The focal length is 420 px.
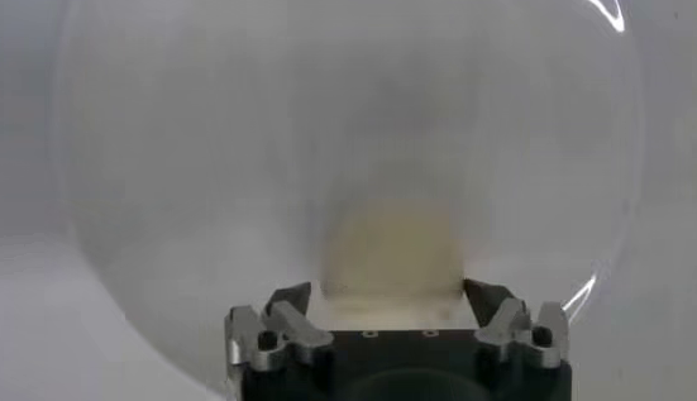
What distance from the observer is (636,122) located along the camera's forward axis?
0.243 m

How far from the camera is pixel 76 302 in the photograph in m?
0.219

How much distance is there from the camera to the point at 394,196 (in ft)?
0.775

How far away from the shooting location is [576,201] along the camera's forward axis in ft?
0.823

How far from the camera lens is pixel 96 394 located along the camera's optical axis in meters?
0.225

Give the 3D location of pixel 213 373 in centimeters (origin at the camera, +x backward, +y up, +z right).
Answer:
(-22.9, -9.3, -7.3)

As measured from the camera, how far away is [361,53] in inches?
8.79

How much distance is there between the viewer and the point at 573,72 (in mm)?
236

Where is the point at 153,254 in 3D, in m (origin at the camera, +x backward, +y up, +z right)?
(-0.219, -0.028, -0.100)

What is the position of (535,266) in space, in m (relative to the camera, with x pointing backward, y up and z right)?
(-0.253, -0.041, 0.117)

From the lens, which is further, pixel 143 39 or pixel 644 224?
pixel 644 224

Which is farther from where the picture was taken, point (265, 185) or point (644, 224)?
point (644, 224)

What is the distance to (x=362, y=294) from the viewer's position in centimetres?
24.2

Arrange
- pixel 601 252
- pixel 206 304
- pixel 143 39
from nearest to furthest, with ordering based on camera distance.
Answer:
pixel 143 39
pixel 206 304
pixel 601 252

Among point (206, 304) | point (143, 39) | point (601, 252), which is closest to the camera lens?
point (143, 39)

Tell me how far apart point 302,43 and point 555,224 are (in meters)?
0.184

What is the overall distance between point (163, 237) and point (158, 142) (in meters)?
0.048

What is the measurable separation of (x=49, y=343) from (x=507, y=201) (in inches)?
10.20

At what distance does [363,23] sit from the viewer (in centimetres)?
22.1

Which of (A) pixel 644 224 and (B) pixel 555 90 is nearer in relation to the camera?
(B) pixel 555 90

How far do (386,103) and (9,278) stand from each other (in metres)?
0.210

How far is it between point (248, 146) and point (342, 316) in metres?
0.115

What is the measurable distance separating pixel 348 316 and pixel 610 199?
7.07 inches
